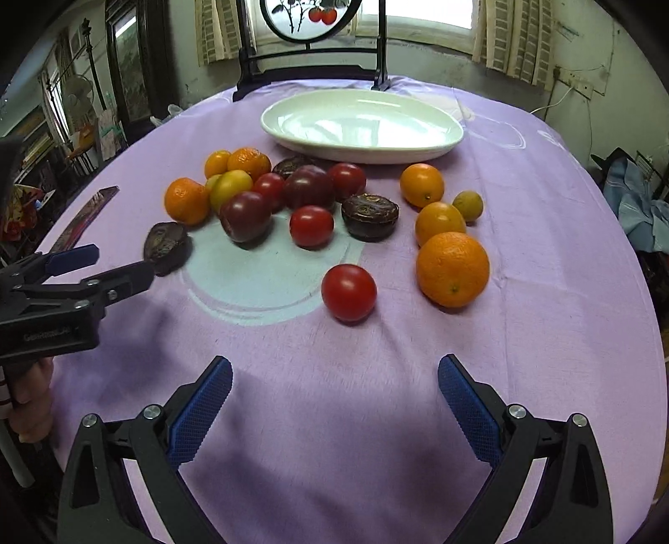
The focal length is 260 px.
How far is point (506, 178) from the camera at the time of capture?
0.232m

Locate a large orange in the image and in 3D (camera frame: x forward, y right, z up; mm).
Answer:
(453, 268), at (125, 61, 9)

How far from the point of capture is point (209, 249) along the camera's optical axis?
7.22 inches

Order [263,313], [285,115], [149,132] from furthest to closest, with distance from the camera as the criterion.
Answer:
[149,132] → [285,115] → [263,313]

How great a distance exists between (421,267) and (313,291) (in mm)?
66

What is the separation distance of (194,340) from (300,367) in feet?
0.228

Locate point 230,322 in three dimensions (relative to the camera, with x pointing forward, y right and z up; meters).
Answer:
(0.147, -0.064, -0.022)

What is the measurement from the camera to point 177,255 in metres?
0.167

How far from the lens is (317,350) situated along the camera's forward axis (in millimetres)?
136

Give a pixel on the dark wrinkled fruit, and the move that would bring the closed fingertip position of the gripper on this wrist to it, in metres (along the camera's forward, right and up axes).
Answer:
(166, 247), offset (0.032, -0.127, 0.064)

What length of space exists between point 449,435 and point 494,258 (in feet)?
0.430

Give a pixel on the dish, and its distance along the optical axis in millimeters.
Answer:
(293, 138), 213 millimeters

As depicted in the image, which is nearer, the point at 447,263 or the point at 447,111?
the point at 447,263

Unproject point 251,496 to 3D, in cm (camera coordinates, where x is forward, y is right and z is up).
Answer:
(9.0, -4.2, -10.4)

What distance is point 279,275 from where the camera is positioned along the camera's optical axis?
0.545 feet

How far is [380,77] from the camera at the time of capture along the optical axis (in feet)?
1.307

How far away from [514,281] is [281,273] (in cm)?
16.5

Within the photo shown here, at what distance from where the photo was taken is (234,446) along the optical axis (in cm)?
10.5

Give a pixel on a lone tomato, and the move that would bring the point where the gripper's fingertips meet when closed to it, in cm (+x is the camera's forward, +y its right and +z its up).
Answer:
[349, 292], offset (0.2, 0.6, 3.3)

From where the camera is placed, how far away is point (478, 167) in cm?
24.4

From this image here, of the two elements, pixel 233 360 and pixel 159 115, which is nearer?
pixel 233 360
